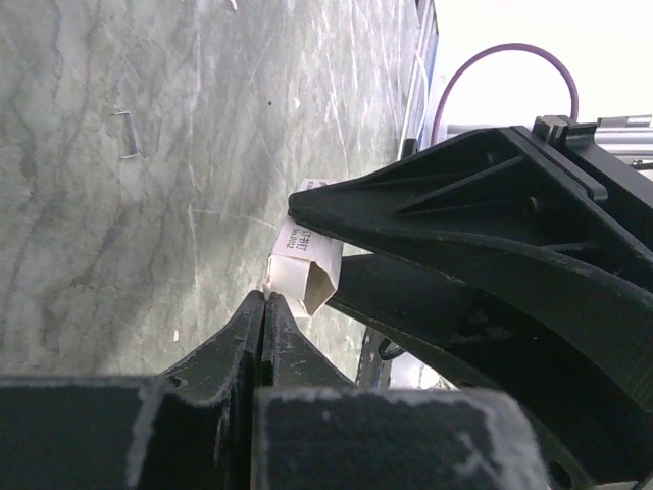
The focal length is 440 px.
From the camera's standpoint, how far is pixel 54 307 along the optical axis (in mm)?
107

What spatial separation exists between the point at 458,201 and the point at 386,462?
12.5 centimetres

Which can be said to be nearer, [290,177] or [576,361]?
[576,361]

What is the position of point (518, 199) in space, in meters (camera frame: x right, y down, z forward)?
(0.060, -0.014, 0.143)

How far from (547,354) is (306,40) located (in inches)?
7.28

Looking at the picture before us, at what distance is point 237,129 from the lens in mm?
179

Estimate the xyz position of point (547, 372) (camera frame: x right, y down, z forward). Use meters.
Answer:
(0.070, 0.041, 0.147)

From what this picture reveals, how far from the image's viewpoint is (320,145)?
10.32 inches

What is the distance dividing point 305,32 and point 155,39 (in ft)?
0.379

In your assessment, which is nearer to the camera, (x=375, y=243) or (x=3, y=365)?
(x=3, y=365)

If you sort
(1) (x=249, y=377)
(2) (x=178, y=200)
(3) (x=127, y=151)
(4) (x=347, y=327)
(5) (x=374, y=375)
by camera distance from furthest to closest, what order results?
(5) (x=374, y=375) → (4) (x=347, y=327) → (2) (x=178, y=200) → (3) (x=127, y=151) → (1) (x=249, y=377)

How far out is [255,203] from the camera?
0.648 ft

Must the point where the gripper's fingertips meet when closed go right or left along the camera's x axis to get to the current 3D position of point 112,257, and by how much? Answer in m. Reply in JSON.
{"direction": "left", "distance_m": 0.043}

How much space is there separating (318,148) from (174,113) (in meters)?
0.126

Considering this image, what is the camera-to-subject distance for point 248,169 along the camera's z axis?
0.190m

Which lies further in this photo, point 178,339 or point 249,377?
point 178,339

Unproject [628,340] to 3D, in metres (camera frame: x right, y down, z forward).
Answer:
(0.064, 0.020, 0.100)

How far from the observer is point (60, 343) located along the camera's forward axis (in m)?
0.110

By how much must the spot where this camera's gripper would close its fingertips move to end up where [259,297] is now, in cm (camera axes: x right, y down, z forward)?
(0.0, -0.2, -1.5)

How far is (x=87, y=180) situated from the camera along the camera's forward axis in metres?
0.113

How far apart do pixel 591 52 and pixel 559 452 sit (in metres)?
0.591

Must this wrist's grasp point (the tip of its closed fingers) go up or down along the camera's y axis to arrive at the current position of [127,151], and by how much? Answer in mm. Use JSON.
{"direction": "up", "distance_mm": 46}

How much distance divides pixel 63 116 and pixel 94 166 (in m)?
0.015

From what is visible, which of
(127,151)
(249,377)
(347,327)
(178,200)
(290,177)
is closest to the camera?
(249,377)

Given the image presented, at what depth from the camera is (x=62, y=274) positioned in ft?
0.357

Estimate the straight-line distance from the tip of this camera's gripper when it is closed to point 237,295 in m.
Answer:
0.047

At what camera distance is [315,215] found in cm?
15.2
